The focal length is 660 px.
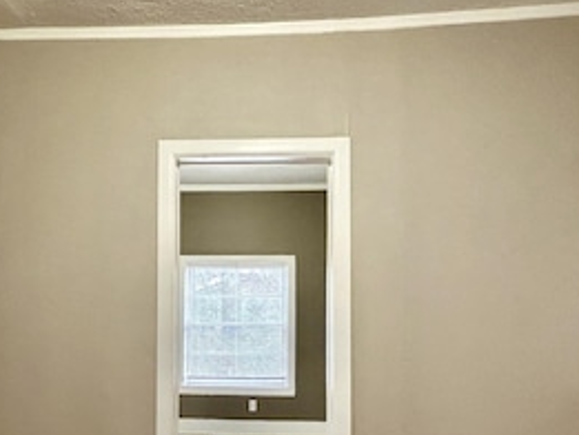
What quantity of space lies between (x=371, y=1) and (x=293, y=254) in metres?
4.05

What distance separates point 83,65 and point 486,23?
1.99 metres

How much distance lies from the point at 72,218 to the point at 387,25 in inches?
71.7

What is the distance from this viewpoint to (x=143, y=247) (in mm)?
3274

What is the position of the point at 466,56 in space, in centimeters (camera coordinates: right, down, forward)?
(84, -75, 349)

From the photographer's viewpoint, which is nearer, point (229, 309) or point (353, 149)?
point (353, 149)

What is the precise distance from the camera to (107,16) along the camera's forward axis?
3314 mm

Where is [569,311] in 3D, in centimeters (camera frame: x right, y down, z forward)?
(132, 47, 328)

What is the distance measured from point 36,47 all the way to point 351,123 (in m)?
1.64

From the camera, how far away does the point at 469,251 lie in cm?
333

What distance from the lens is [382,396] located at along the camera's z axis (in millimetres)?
3178

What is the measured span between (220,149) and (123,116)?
531mm

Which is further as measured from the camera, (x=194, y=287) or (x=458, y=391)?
(x=194, y=287)

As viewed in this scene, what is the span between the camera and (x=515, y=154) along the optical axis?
3422 mm

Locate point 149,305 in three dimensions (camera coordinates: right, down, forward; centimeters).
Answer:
(-71, 44, 322)

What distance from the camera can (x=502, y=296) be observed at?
329 cm

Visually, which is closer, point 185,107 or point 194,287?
point 185,107

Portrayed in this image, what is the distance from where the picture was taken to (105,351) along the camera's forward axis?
10.4ft

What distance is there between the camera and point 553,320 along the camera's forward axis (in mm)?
3276

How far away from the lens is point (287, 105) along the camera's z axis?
3423 mm

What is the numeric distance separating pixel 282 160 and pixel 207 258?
3.75 metres
